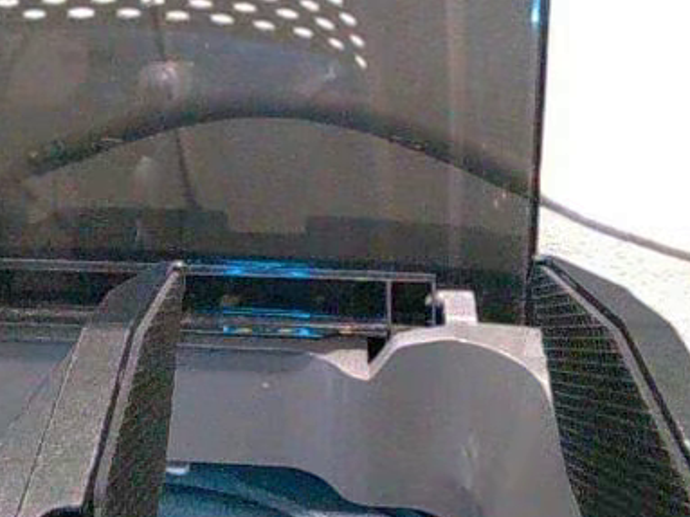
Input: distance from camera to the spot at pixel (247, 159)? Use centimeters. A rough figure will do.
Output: 34 cm
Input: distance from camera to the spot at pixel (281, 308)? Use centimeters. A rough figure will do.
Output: 35 cm
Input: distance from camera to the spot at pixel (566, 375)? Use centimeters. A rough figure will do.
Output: 10 cm
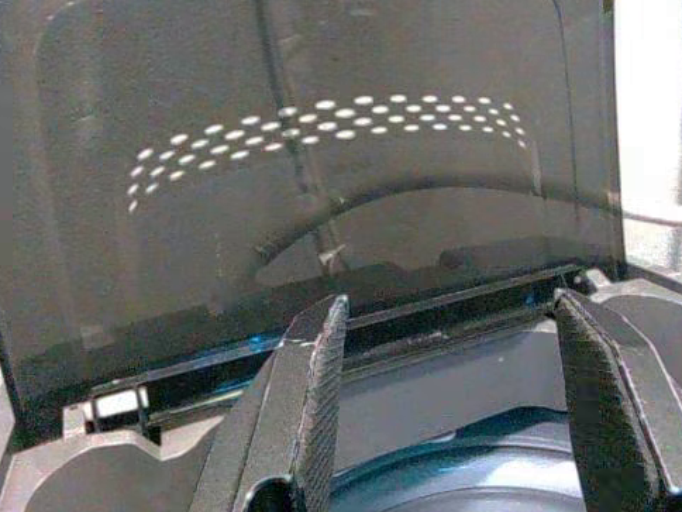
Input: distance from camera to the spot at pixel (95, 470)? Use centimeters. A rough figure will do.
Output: 31 cm
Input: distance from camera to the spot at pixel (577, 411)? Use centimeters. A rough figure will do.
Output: 9 cm
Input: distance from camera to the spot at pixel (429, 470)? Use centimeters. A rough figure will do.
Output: 49 cm
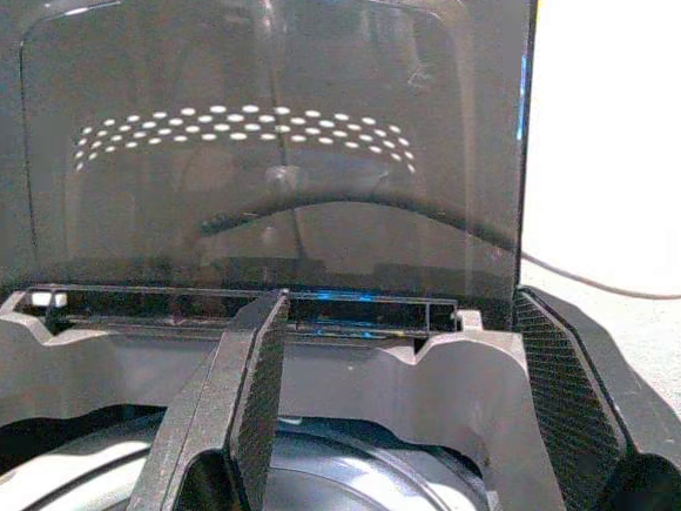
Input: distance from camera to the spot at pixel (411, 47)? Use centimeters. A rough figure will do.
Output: 32 cm
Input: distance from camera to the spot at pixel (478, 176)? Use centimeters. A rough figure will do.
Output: 34 cm
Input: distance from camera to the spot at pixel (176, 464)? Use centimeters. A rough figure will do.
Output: 7 cm
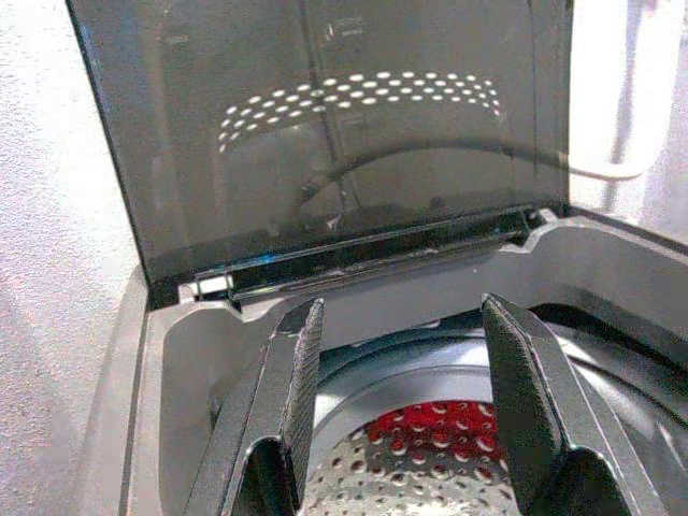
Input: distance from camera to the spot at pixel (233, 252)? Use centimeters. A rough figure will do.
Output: 38 cm
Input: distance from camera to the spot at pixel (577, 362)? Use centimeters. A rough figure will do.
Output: 47 cm
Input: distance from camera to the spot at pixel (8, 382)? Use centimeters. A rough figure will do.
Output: 41 cm
